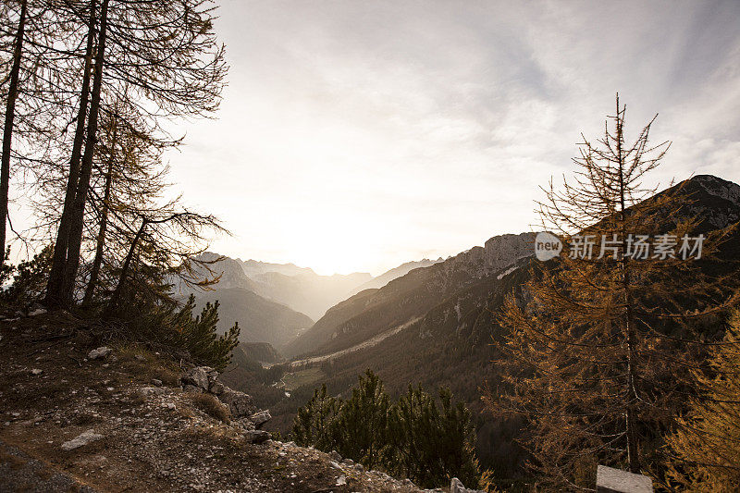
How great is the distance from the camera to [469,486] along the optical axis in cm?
986

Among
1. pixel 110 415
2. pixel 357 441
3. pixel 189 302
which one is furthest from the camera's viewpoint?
pixel 189 302

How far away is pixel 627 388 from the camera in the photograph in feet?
25.1

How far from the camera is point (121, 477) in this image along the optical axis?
394 centimetres

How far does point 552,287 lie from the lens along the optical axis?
25.1ft

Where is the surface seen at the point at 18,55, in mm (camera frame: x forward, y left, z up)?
(7902, 8786, 4757)

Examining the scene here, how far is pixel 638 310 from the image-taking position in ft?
28.2

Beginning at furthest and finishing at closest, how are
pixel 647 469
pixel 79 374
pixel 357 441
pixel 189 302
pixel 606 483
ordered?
pixel 189 302 > pixel 357 441 > pixel 647 469 > pixel 79 374 > pixel 606 483

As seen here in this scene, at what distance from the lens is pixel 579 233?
8258 mm

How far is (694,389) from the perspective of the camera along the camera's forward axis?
7.55 m

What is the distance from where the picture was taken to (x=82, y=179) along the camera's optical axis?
355 inches

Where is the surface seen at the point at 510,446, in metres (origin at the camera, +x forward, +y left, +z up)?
(74.56, -33.01, -47.06)

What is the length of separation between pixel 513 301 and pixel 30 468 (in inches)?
371

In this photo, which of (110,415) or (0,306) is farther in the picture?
(0,306)

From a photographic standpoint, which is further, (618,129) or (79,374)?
(618,129)

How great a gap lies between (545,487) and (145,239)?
13.3m

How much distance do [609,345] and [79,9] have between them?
15787 mm

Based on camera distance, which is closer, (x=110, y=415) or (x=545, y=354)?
(x=110, y=415)

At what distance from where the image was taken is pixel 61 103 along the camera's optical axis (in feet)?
27.5

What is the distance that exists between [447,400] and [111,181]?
13.5 metres

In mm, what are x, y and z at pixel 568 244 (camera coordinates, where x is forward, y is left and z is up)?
(8195, -5136, 48)

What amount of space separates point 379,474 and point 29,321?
899 cm

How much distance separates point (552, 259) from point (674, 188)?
3190 mm
